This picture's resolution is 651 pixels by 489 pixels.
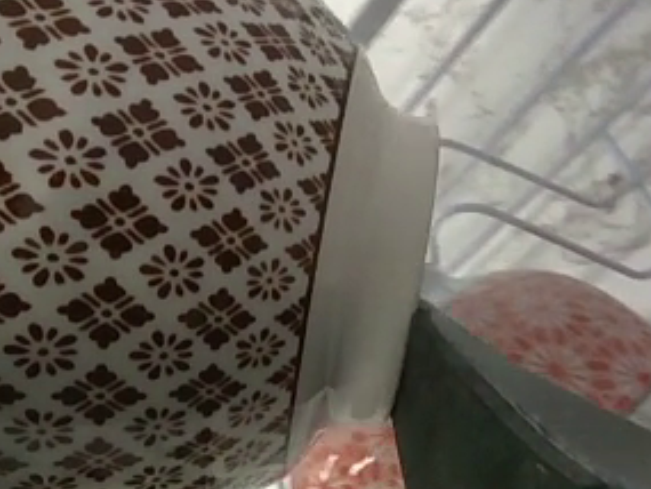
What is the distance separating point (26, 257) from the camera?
0.347 feet

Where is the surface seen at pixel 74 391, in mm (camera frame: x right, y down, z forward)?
(-28, 17, 99)

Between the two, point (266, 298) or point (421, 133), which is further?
point (421, 133)

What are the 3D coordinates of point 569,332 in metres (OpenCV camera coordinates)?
(0.055, 0.020, 0.215)

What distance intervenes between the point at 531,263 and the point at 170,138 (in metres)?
0.248

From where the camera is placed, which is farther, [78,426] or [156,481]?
[156,481]

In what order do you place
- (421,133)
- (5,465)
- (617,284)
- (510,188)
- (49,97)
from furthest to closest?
(510,188), (617,284), (421,133), (49,97), (5,465)

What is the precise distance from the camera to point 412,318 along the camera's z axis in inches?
5.62

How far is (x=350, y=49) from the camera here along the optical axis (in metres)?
0.141

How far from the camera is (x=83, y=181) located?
0.354 feet

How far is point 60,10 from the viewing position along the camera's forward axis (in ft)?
0.375

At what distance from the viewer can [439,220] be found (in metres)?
0.380

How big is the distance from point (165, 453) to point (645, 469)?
0.206 feet

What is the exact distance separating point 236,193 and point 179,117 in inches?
0.49

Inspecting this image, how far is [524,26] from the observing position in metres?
0.358

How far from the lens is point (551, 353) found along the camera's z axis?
0.210 m

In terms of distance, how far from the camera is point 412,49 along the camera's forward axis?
1.347 feet

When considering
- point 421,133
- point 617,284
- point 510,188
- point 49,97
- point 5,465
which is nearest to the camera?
point 5,465

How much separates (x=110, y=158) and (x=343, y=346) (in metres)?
0.047

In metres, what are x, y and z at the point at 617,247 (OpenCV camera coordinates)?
(0.095, 0.001, 0.313)

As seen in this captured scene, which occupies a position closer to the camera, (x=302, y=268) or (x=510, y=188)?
(x=302, y=268)

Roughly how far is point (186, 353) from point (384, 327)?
0.036 m
